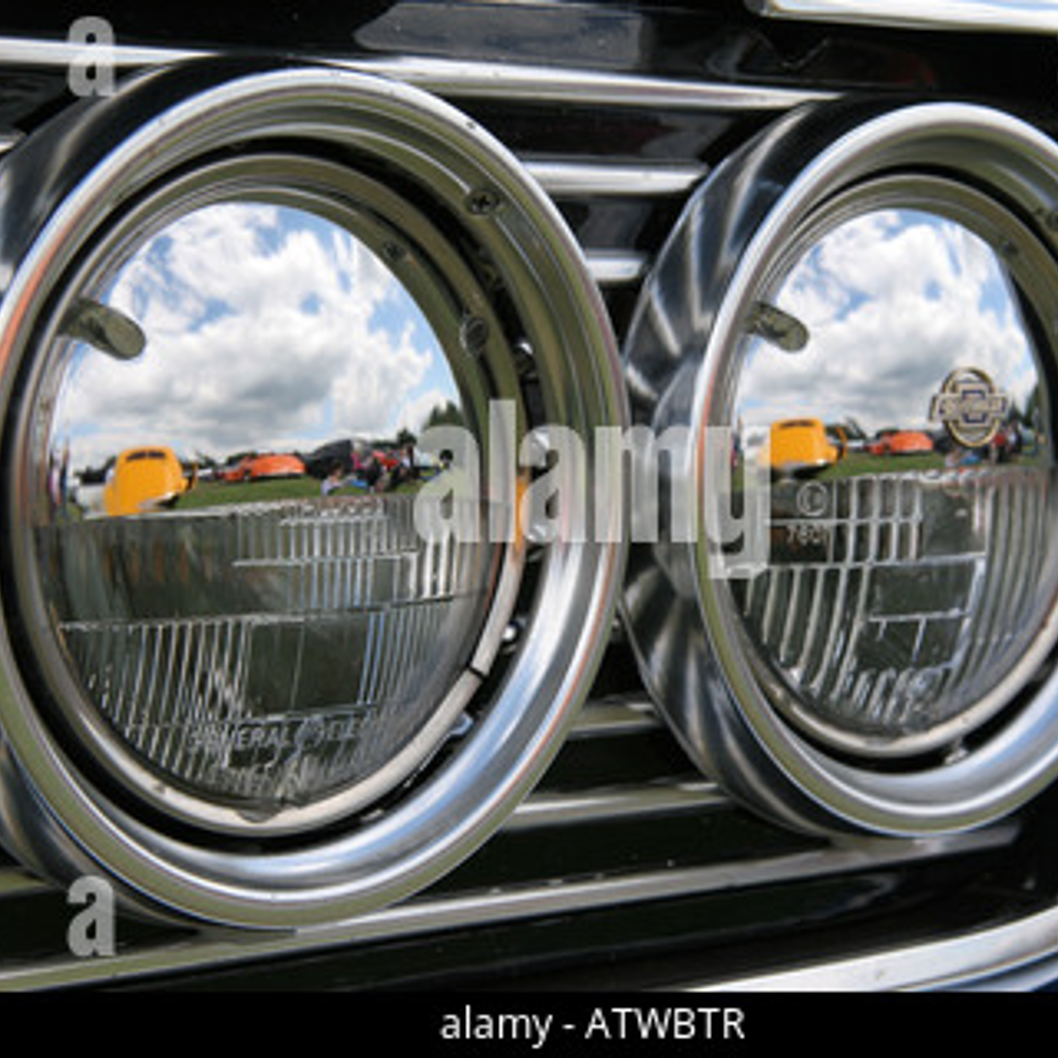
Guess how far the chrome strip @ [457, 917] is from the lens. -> 67.5 cm.
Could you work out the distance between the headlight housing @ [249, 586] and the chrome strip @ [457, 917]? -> 11.0 cm.
